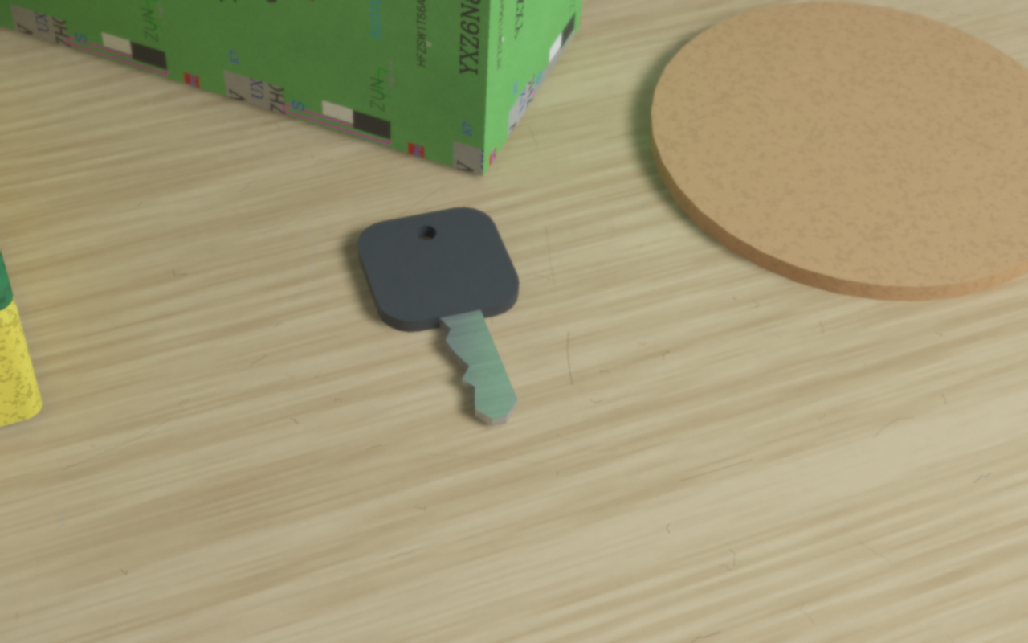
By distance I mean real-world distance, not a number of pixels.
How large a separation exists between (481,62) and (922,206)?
0.299ft

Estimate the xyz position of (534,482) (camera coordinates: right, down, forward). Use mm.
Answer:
(3, 27, 268)

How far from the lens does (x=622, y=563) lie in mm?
258

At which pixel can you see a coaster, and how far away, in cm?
[851,149], 32.4 cm

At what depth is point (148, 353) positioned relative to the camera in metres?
0.28

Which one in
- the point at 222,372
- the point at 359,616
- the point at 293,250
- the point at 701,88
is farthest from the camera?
the point at 701,88

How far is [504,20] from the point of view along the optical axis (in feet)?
0.98

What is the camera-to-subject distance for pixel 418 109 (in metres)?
0.31

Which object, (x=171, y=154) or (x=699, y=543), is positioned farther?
(x=171, y=154)

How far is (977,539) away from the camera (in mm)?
264

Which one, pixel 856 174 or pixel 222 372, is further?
pixel 856 174

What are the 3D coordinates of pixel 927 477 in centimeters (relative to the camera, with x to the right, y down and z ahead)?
(7.1, 2.7, 27.3)

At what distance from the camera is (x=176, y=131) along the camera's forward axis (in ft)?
1.06

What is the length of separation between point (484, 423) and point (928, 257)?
0.09 m

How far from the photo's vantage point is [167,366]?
282 millimetres

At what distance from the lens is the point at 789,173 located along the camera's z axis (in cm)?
31.8

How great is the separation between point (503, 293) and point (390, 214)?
0.106 ft
